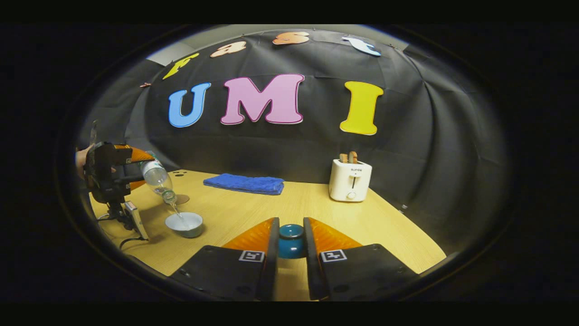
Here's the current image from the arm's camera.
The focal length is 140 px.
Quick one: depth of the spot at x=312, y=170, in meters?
Depth: 0.62 meters.
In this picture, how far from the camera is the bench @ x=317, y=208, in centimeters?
Approximately 39 centimeters.
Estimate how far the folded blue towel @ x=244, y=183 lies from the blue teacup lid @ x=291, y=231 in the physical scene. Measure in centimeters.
Straight line: 47 centimeters.
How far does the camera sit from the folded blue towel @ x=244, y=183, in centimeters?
The depth is 55 centimeters.
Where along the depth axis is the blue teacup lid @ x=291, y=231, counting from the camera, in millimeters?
124 millimeters or so.
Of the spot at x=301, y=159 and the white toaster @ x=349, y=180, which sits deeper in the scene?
The spot at x=301, y=159, it's more distant.
